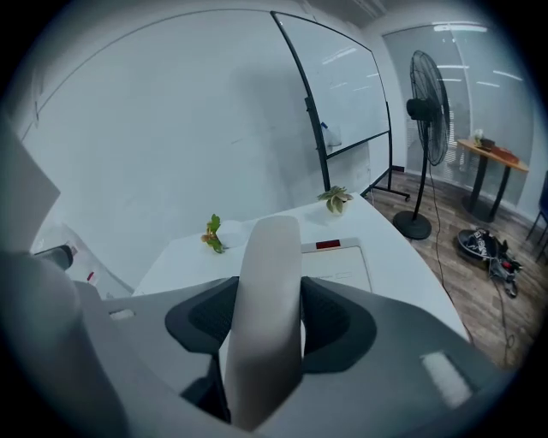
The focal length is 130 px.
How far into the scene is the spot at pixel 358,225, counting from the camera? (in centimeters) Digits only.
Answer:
29.4
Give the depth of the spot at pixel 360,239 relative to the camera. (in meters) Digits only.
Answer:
0.260
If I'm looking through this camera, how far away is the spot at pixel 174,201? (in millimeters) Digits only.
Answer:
625
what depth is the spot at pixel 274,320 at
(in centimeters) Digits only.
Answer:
7.6
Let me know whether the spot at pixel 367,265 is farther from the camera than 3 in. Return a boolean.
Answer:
true
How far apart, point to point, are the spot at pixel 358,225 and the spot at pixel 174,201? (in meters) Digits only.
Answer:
0.846
